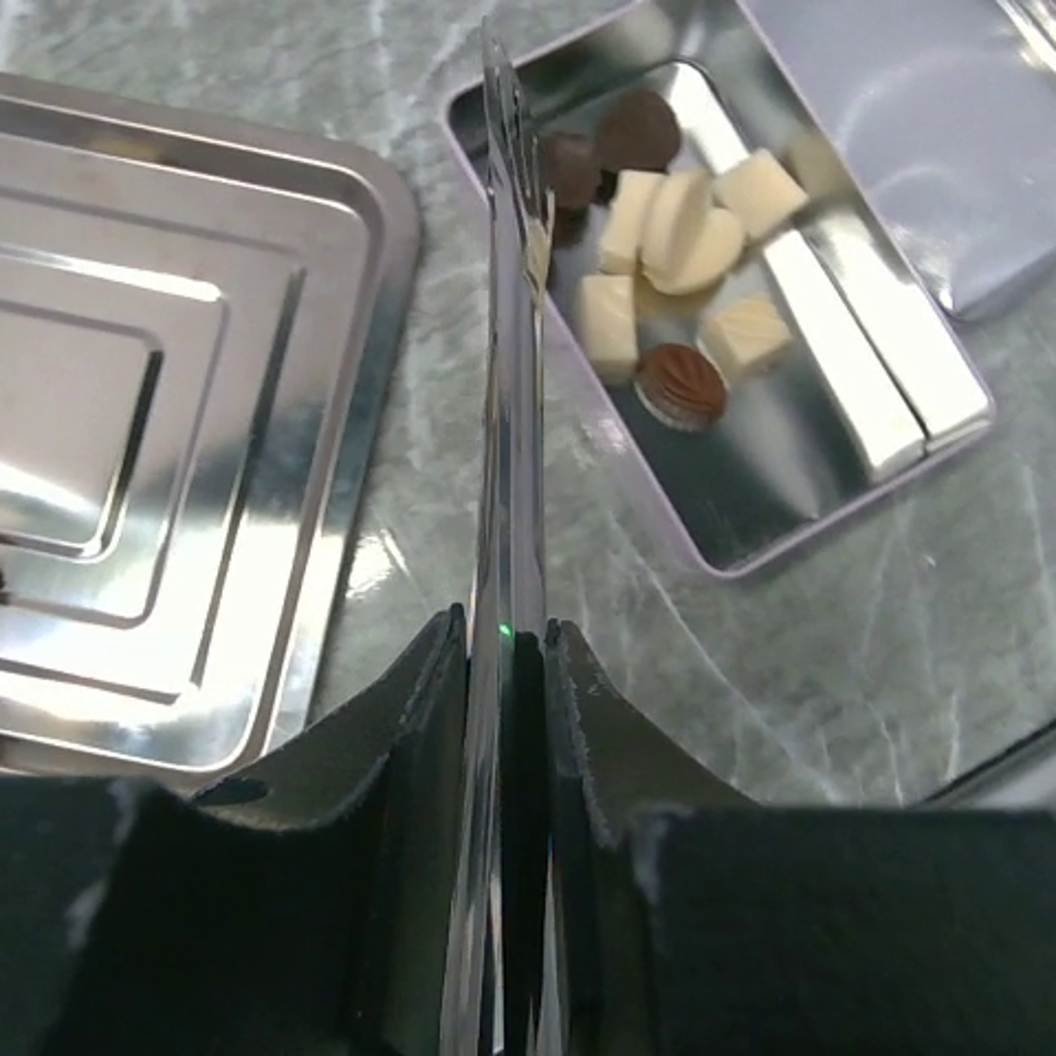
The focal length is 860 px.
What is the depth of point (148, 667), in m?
0.309
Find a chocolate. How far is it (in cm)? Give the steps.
Pixel: (639, 133)
Endpoints: (597, 129), (678, 129)
Size in pixels = 678 - 597 = 81 px
True size ≈ 3.0 cm
Depth = focal length · true size / size in pixels = 860 · 3.0 / 81 = 31.9 cm
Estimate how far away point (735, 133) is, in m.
0.340
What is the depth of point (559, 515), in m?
0.323
